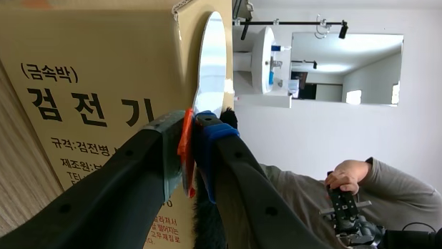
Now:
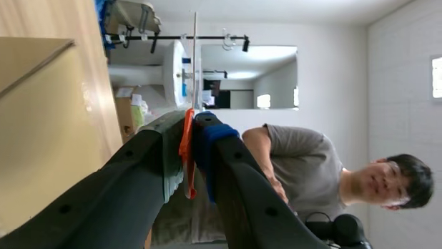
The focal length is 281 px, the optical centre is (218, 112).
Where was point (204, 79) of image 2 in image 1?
[291, 70]
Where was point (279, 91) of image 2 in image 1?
[374, 87]
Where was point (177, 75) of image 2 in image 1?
[266, 63]
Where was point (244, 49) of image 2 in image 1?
[341, 36]
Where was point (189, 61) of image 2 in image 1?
[278, 49]
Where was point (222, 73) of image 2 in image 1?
[312, 63]
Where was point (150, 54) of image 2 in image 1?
[240, 40]
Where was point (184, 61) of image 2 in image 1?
[274, 49]
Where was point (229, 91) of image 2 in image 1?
[315, 85]
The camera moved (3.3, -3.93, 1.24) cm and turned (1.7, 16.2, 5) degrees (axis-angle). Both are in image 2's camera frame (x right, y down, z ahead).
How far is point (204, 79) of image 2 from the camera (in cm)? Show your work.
Match in image 1: (291, 70)
Lens distortion: small
Corrected for the turn = (291, 70) rotated by (-1.7, -16.2, -5) degrees = (207, 77)
Disparity in x = 207 - 204 = 3 px, too small to triangulate
Estimated depth ≈ 271.6 cm
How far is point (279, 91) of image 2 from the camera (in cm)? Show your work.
Match in image 1: (374, 87)
Lens distortion: small
Corrected for the turn = (374, 87) rotated by (-1.7, -16.2, -5) degrees = (280, 89)
Disparity in y = 89 - 91 = -2 px, too small to triangulate
Estimated depth ≈ 267.1 cm
